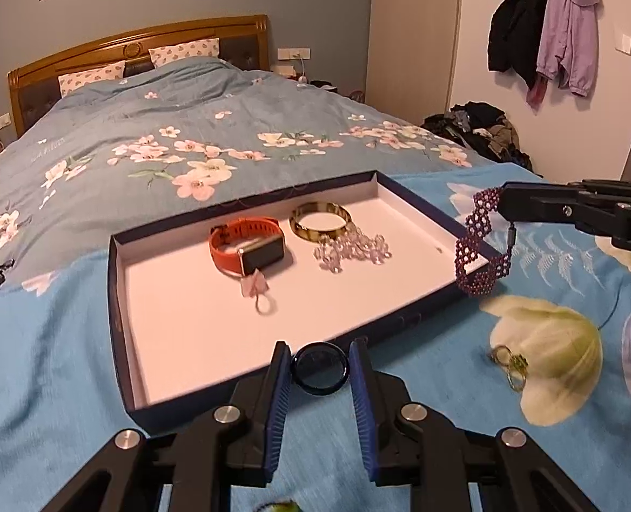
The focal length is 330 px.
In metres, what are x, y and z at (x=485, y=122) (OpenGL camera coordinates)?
(0.882, 0.706, -1.475)

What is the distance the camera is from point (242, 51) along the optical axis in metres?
1.84

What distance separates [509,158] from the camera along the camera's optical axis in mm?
1414

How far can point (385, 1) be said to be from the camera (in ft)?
6.30

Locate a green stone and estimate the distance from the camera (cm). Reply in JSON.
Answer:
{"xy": [509, 366], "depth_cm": 20.1}

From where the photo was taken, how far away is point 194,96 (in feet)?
4.49

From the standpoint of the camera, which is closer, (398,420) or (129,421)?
(398,420)

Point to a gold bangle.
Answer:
(320,220)

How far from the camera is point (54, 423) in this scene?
0.14 meters

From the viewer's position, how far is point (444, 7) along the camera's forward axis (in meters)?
1.52

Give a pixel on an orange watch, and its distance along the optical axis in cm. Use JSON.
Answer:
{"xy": [247, 250], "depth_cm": 25.7}

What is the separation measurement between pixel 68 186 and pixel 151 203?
0.24 meters

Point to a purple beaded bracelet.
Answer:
[472, 253]

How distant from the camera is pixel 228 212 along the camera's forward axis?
315mm

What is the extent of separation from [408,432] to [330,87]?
8.491 feet

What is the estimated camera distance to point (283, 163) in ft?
2.10

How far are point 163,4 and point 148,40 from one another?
28.1 centimetres

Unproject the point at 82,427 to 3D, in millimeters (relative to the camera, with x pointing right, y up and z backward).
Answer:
(-147, -106, -150)

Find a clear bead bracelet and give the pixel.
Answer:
[353,253]

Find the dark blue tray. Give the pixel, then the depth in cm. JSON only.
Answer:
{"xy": [120, 296], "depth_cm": 22.9}

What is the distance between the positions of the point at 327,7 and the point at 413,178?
7.677 ft

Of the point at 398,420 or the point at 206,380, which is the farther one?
the point at 206,380

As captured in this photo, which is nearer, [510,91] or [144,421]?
[144,421]
